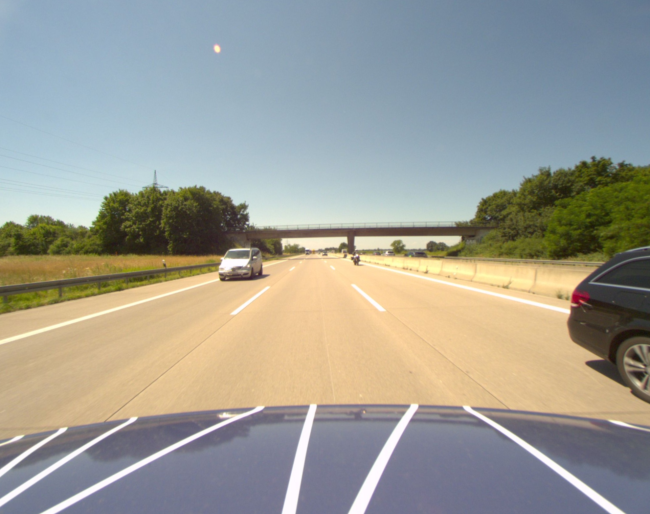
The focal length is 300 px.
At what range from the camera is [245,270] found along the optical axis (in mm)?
16840

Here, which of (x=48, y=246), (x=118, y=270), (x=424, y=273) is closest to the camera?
(x=424, y=273)

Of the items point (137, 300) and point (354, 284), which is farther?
point (354, 284)

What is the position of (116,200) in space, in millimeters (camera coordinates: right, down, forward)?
(-49036, -13223, 67896)

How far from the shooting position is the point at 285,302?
9.62 metres

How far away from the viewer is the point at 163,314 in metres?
8.25

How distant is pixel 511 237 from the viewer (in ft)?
166

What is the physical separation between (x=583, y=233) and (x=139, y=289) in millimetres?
45245

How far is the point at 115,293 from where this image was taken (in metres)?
13.0

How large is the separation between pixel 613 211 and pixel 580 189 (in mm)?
18836

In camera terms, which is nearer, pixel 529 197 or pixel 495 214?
pixel 529 197

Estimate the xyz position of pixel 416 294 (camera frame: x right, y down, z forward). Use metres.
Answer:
(3.18, 1.34, 10.70)

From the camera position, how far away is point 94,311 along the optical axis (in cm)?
893

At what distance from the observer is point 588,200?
131 feet

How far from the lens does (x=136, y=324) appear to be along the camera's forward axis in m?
7.12

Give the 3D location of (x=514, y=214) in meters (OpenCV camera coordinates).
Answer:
(32.81, -7.45, 53.53)

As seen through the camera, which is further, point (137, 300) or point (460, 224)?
point (460, 224)

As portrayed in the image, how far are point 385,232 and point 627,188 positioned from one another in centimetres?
3856

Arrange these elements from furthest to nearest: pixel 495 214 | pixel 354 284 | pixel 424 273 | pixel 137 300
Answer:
pixel 495 214 → pixel 424 273 → pixel 354 284 → pixel 137 300

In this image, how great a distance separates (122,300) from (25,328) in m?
4.23

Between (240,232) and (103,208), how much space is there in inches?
1252

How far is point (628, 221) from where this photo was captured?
27186 millimetres

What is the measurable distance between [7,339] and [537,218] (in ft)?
194
